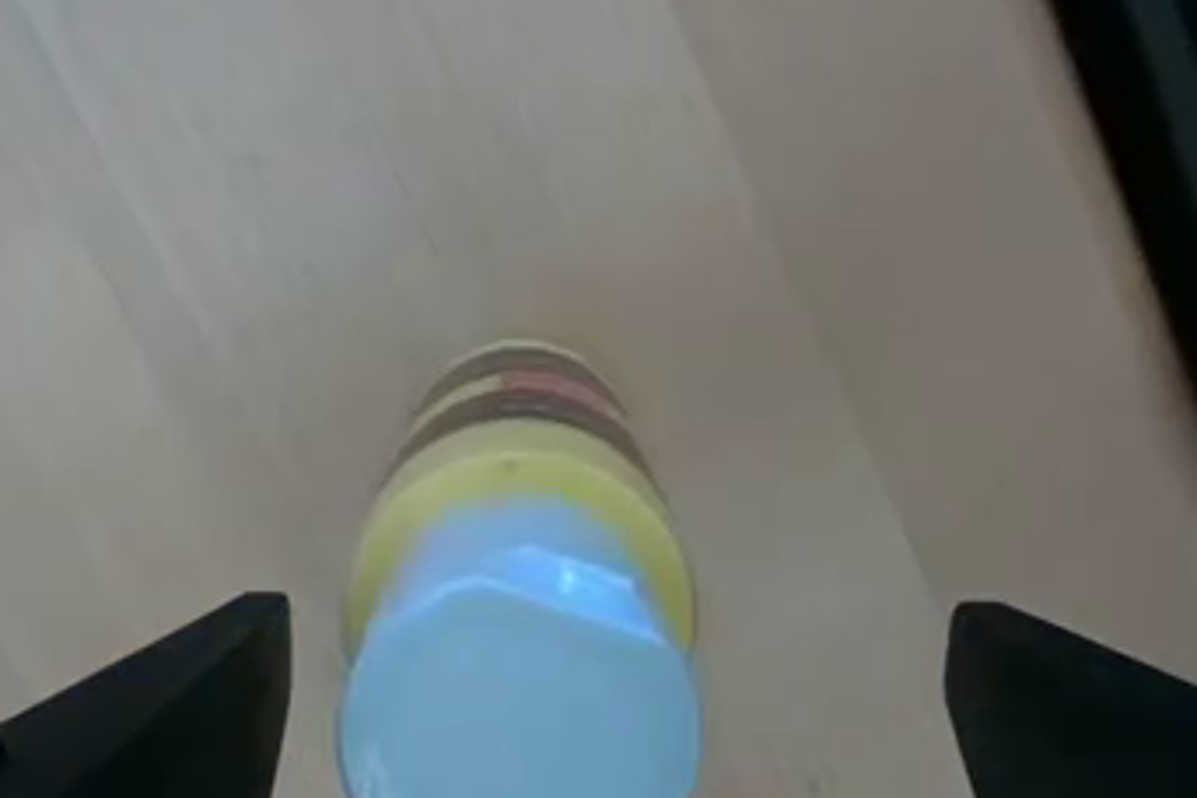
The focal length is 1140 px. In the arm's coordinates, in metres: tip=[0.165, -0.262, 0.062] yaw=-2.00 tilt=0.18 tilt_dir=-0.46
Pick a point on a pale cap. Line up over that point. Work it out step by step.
Pale cap: at (519, 666)
Spot straight below the gripper: (615, 645)
Gap right in the picture ≈ -0.010 m
Gap up in the picture ≈ 0.009 m
Picture right, in the arm's axes = (cos(yaw), sin(yaw)) = (cos(-2.00), sin(-2.00)) = (-0.416, -0.909)
Picture up, in the arm's axes = (-sin(yaw), cos(yaw)) = (0.909, -0.416)
Move = gap right × picture right + gap up × picture up = -0.010 × (-0.416, -0.909) + 0.009 × (0.909, -0.416) = (0.012, 0.005) m
Goal = tip + move = (0.165, -0.262) + (0.012, 0.005) = (0.177, -0.257) m
Distance to move = √(0.012² + 0.005²) = 0.013 m
Lined up to begin with (within 0.02 m)? 0.013 < 0.02, so yes
